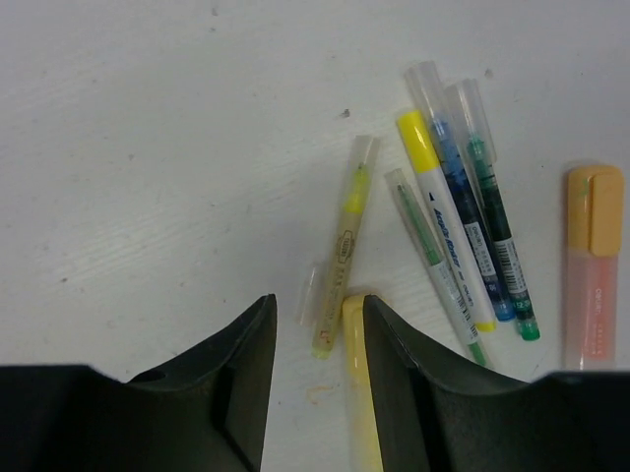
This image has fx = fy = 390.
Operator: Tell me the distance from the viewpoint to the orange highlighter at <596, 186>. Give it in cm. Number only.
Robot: 19.1
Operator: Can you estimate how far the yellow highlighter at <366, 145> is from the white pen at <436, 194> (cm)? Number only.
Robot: 4.4
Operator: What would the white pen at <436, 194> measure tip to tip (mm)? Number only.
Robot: 121
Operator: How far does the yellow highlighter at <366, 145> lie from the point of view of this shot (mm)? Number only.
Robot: 202
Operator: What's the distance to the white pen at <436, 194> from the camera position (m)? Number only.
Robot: 0.196
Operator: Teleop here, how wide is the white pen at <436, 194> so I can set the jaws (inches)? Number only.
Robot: 0.5
